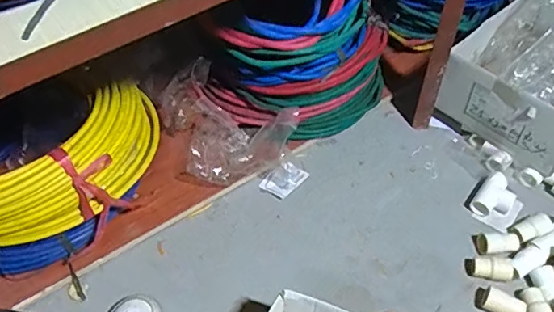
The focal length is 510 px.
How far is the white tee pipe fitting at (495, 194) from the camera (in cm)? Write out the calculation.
Endpoints: (503, 174), (476, 214)
Actual size: about 7.7 cm
Apparent size = sqrt((503 - 476)^2 + (214 - 174)^2) = 48 px
Distance = focal length * actual size / apparent size = 510 * 7.7 / 48 = 81.8 cm
